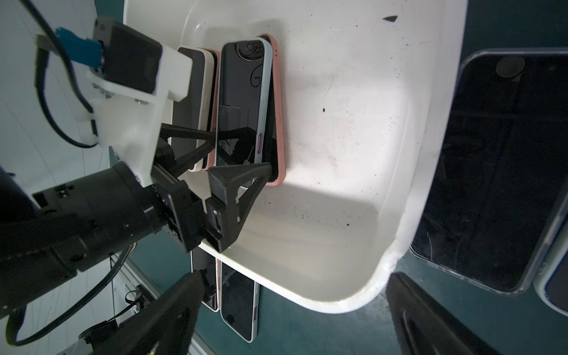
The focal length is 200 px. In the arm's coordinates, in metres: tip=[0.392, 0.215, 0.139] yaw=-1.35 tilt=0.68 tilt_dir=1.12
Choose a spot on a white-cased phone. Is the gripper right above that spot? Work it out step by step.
White-cased phone: at (197, 101)
Going straight down, the gripper lands at: (356, 221)
Offset right in the picture ≈ -0.194 m
Offset up in the picture ≈ 0.127 m
Picture right, in the arm's axes = (cos(yaw), sin(yaw)) = (cos(-1.35), sin(-1.35)) = (0.219, -0.976)
Picture up, in the arm's axes = (-sin(yaw), cos(yaw)) = (0.976, 0.219)
Move = offset right * picture right + offset up * picture up = -0.194 * (0.219, -0.976) + 0.127 * (0.976, 0.219) = (0.081, 0.217) m
New position = tip + move = (0.392, 0.215) + (0.081, 0.217) = (0.473, 0.432) m
Length of the move = sqrt(0.081^2 + 0.217^2) = 0.232 m
Lined up (within 0.02 m)? 0.232 >= 0.02, so no
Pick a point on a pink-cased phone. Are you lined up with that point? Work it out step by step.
Pink-cased phone: at (278, 128)
Going straight down, the gripper lands at: (356, 221)
Offset right in the picture ≈ -0.078 m
Offset up in the picture ≈ 0.088 m
Picture right, in the arm's axes = (cos(yaw), sin(yaw)) = (cos(-1.35), sin(-1.35)) = (0.219, -0.976)
Picture up, in the arm's axes = (-sin(yaw), cos(yaw)) = (0.976, 0.219)
Move = offset right * picture right + offset up * picture up = -0.078 * (0.219, -0.976) + 0.088 * (0.976, 0.219) = (0.069, 0.095) m
New position = tip + move = (0.392, 0.215) + (0.069, 0.095) = (0.461, 0.310) m
Length of the move = sqrt(0.069^2 + 0.095^2) = 0.117 m
Lined up (within 0.02 m)? 0.117 >= 0.02, so no
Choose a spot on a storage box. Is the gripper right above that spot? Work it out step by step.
Storage box: at (353, 138)
Going straight down, the gripper lands at: (356, 221)
Offset right in the picture ≈ -0.004 m
Offset up in the picture ≈ 0.077 m
Picture right, in the arm's axes = (cos(yaw), sin(yaw)) = (cos(-1.35), sin(-1.35)) = (0.219, -0.976)
Picture up, in the arm's axes = (-sin(yaw), cos(yaw)) = (0.976, 0.219)
Move = offset right * picture right + offset up * picture up = -0.004 * (0.219, -0.976) + 0.077 * (0.976, 0.219) = (0.074, 0.021) m
New position = tip + move = (0.392, 0.215) + (0.074, 0.021) = (0.466, 0.236) m
Length of the move = sqrt(0.074^2 + 0.021^2) = 0.077 m
Lined up (within 0.02 m)? 0.077 >= 0.02, so no
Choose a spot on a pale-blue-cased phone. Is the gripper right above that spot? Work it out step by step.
Pale-blue-cased phone: at (243, 101)
Going straight down, the gripper lands at: (356, 221)
Offset right in the picture ≈ -0.113 m
Offset up in the picture ≈ 0.116 m
Picture right, in the arm's axes = (cos(yaw), sin(yaw)) = (cos(-1.35), sin(-1.35)) = (0.219, -0.976)
Picture up, in the arm's axes = (-sin(yaw), cos(yaw)) = (0.976, 0.219)
Move = offset right * picture right + offset up * picture up = -0.113 * (0.219, -0.976) + 0.116 * (0.976, 0.219) = (0.088, 0.136) m
New position = tip + move = (0.392, 0.215) + (0.088, 0.136) = (0.480, 0.351) m
Length of the move = sqrt(0.088^2 + 0.136^2) = 0.162 m
Lined up (within 0.02 m)? 0.162 >= 0.02, so no
